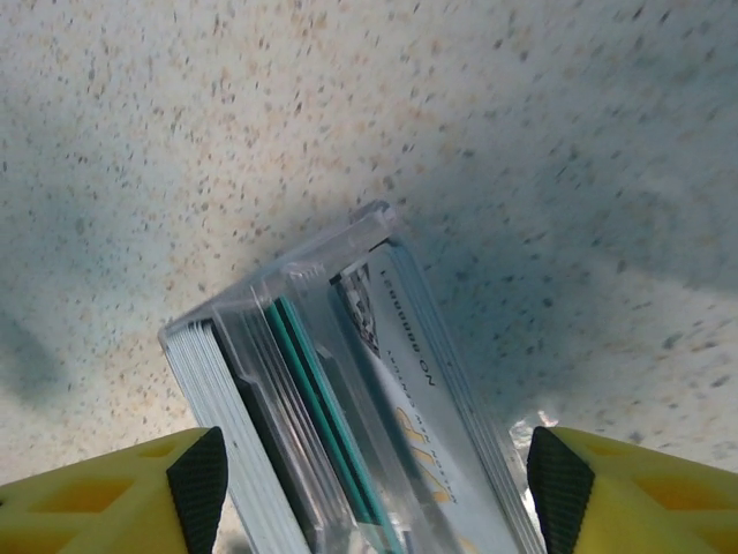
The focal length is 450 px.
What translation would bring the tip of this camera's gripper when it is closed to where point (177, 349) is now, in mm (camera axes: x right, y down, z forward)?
(-57, -15, 37)

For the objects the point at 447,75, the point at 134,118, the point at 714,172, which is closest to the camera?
the point at 714,172

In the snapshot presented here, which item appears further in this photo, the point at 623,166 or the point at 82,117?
the point at 82,117

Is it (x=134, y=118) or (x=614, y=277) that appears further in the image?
(x=134, y=118)

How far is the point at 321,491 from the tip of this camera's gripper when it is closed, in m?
0.040

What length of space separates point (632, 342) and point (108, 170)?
0.740 feet

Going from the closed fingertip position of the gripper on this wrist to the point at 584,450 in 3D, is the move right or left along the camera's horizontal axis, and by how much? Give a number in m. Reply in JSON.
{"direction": "right", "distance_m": 0.035}

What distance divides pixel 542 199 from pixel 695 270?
0.045 meters

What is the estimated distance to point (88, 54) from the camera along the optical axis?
0.202m

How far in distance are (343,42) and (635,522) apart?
154mm

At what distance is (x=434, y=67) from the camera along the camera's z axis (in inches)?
5.60

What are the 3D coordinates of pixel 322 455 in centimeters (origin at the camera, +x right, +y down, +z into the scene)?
(-1.3, 4.7, 12.2)

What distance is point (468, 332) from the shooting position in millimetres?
153

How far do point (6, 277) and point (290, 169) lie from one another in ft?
0.674

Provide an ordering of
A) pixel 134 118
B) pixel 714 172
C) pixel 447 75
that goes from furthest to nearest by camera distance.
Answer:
1. pixel 134 118
2. pixel 447 75
3. pixel 714 172

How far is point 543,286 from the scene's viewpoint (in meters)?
0.140

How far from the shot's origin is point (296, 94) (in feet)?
0.536

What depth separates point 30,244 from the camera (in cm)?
24.4

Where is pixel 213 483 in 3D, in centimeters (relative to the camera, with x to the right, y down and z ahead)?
(-3.0, 3.9, 8.7)

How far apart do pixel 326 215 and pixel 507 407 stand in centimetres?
9.3

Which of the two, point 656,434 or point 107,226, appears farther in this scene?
point 107,226

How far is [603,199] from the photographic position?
0.424 ft

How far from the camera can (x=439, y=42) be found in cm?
14.0

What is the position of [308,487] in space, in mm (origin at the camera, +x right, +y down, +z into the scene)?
(-17, 56, 122)

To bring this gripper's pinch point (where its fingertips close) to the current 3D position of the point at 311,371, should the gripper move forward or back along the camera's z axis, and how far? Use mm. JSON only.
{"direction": "forward", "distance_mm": 28}

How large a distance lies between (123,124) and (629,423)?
230 millimetres

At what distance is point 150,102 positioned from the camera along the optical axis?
19.2 centimetres
